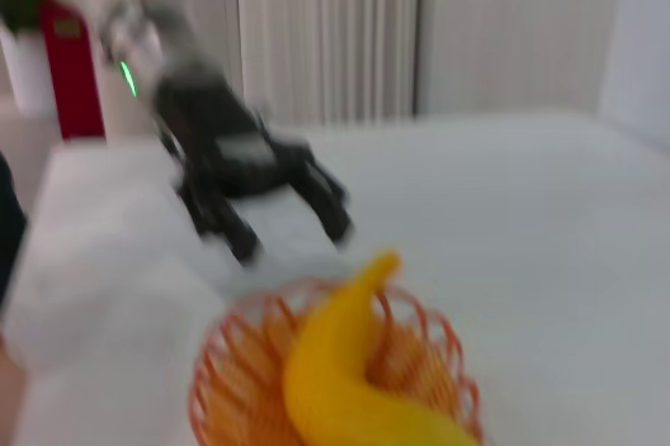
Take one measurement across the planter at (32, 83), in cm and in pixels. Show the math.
Actual size ≈ 33.6 cm
Endpoints: (20, 33), (40, 116)
Size in the image = √((40 - 20)² + (116 - 33)²) = 85 px
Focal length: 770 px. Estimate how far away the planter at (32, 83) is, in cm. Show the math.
Distance = focal length × actual size / size in the image = 770 × 33.6 / 85 = 304.4 cm
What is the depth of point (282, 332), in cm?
40.7
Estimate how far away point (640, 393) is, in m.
0.397
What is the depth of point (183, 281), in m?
0.523
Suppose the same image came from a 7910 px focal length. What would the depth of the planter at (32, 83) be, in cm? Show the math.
Distance = focal length × actual size / size in the image = 7910 × 33.6 / 85 = 3126.8 cm
